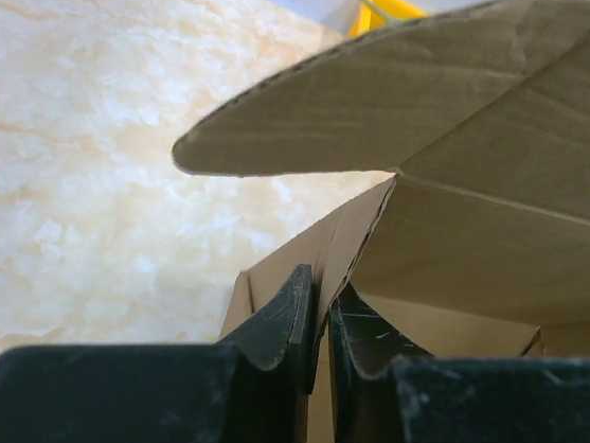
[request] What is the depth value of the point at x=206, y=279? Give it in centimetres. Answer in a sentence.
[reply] From the viewpoint of this photo, the point at x=206, y=279 is 30.3 cm away.
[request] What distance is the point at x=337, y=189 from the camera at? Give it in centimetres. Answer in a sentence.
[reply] The z-distance from the camera to the point at x=337, y=189 is 39.7 cm.
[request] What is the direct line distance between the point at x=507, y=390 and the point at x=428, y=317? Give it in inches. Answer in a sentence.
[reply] Between the point at x=507, y=390 and the point at x=428, y=317, the distance is 11.3 in.
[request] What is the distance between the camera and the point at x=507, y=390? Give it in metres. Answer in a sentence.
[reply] The point at x=507, y=390 is at a depth of 0.031 m.
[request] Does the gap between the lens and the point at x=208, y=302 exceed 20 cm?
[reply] yes
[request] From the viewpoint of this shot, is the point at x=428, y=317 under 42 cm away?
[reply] yes
